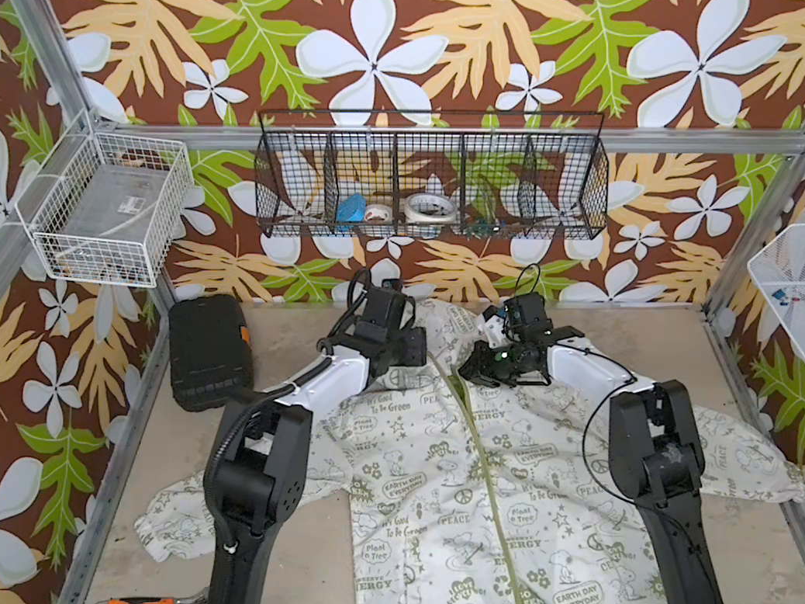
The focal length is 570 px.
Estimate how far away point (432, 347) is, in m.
1.12
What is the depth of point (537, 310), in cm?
92.2
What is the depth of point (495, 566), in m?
0.87
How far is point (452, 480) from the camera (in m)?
0.96
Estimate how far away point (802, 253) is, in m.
0.99
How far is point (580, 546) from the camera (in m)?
0.90
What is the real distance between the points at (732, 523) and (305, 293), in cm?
92.7
